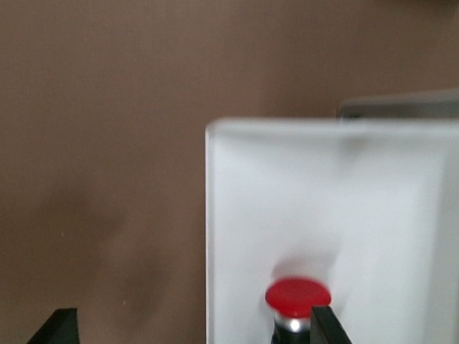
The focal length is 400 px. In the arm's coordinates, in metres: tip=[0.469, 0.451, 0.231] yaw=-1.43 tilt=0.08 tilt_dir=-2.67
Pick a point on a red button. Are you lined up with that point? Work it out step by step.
Red button: at (297, 295)
Going straight down, the gripper lands at: (201, 185)
Error right in the picture ≈ 0.057 m
Error up in the picture ≈ -0.025 m
Picture right, in the arm's axes = (cos(yaw), sin(yaw)) = (cos(-1.43), sin(-1.43)) = (0.140, -0.990)
Picture up, in the arm's axes = (-sin(yaw), cos(yaw)) = (0.990, 0.140)
Move = error right * picture right + error up * picture up = 0.057 * (0.140, -0.990) + (-0.025) * (0.990, 0.140) = (-0.017, -0.060) m
Goal = tip + move = (0.469, 0.451) + (-0.017, -0.060) = (0.452, 0.391) m
Length of the move = sqrt((-0.017)^2 + (-0.060)^2) = 0.062 m
Lined up (within 0.02 m)? 0.062 >= 0.02, so no
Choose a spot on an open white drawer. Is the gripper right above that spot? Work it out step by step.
Open white drawer: at (239, 229)
Going straight down, the gripper lands at: (201, 185)
Error right in the picture ≈ 0.025 m
Error up in the picture ≈ 0.011 m, ignoring height (the point only appears below the landing spot because of the viewpoint)
Picture right, in the arm's axes = (cos(yaw), sin(yaw)) = (cos(-1.43), sin(-1.43)) = (0.140, -0.990)
Picture up, in the arm's axes = (-sin(yaw), cos(yaw)) = (0.990, 0.140)
Move = error right * picture right + error up * picture up = 0.025 * (0.140, -0.990) + 0.011 * (0.990, 0.140) = (0.014, -0.023) m
Goal = tip + move = (0.469, 0.451) + (0.014, -0.023) = (0.483, 0.428) m
Length of the move = sqrt(0.014^2 + (-0.023)^2) = 0.027 m
Lined up (within 0.02 m)? 0.027 >= 0.02, so no
